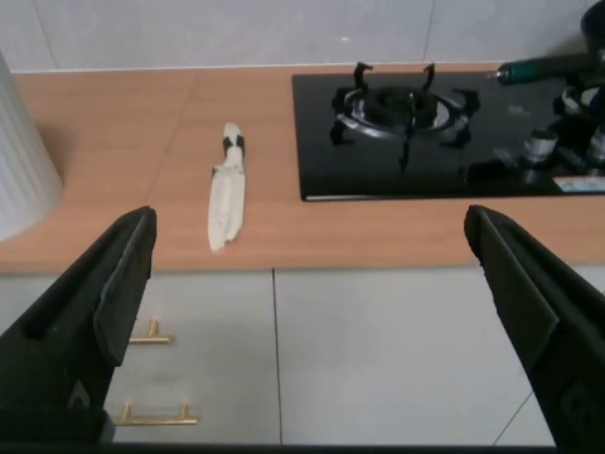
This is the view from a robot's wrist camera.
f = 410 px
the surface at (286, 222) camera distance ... 18 in
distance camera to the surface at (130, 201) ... 19 in
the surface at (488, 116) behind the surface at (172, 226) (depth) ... 7 in
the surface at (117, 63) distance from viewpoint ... 34 in
